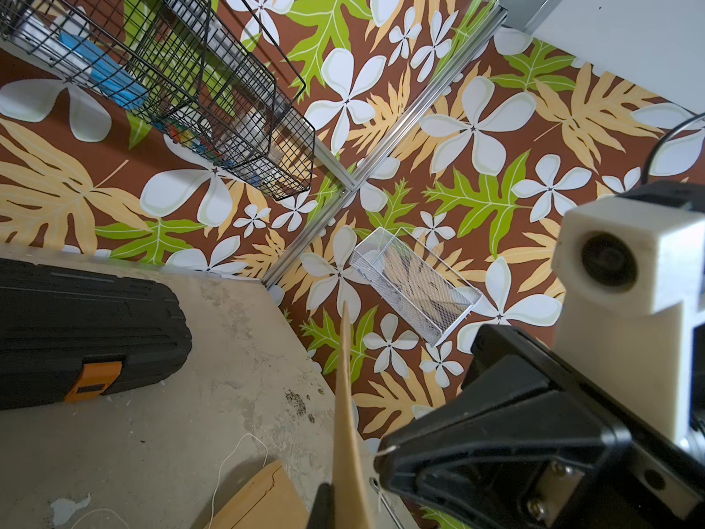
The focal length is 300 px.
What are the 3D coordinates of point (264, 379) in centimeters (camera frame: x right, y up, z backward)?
(-16.9, -20.5, -55.9)

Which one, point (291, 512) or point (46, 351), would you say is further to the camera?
point (291, 512)

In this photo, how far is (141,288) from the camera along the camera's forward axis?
39.8 centimetres

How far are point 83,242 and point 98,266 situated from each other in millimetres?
49

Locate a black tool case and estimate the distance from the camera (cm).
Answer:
(33, 320), 26.9 cm

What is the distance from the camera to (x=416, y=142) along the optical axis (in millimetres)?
792

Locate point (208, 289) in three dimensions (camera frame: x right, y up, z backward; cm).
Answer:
(-30.7, -5.0, -61.8)

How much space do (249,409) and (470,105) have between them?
2.627 feet

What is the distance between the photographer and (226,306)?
2.050ft

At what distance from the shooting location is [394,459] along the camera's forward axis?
0.117 meters

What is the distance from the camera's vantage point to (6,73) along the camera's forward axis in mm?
289

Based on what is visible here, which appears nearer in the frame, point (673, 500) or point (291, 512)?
point (673, 500)

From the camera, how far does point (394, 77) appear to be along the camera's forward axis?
66.4 centimetres

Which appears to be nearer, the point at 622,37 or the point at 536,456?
the point at 536,456

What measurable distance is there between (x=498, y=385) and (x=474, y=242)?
23.85 inches

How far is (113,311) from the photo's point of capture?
33.8 cm

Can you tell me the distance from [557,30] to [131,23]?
0.855 metres

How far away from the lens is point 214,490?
35.8 centimetres
